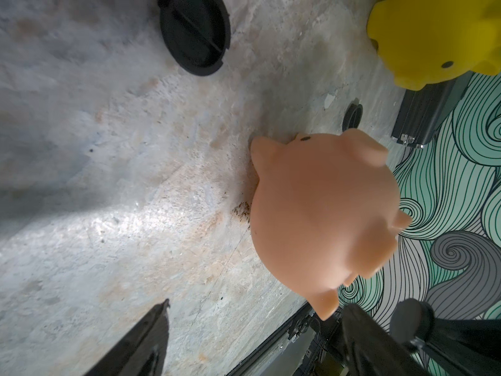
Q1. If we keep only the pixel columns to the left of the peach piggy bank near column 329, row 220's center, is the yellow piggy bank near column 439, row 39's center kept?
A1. no

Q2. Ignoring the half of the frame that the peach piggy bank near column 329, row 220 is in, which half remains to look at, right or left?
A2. left

